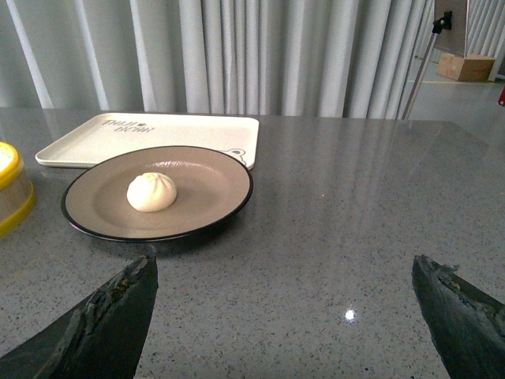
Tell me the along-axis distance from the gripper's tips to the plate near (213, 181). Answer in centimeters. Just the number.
30.8
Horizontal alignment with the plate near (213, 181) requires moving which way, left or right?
left
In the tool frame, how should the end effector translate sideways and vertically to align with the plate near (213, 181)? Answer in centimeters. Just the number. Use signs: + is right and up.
(-6.3, -13.4)
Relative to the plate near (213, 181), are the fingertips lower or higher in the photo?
lower
